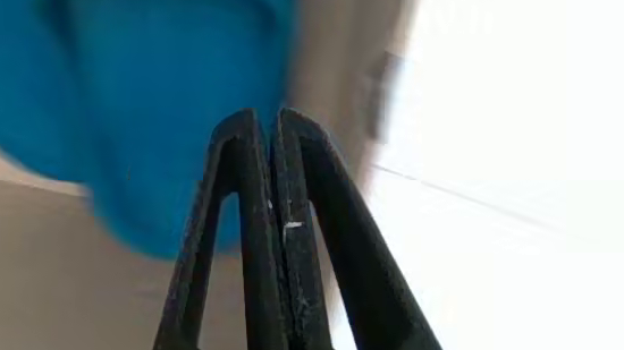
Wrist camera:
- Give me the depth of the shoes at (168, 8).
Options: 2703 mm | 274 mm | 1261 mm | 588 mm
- 274 mm
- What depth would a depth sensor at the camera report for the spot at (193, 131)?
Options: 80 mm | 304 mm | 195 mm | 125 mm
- 304 mm
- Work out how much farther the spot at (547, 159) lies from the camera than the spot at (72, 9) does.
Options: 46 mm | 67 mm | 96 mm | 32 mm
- 67 mm
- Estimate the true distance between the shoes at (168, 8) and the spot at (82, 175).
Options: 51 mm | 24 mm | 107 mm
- 107 mm
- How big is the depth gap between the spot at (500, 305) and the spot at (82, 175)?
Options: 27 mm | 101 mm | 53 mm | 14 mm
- 53 mm
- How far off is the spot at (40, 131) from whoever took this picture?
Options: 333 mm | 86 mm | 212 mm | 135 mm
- 333 mm
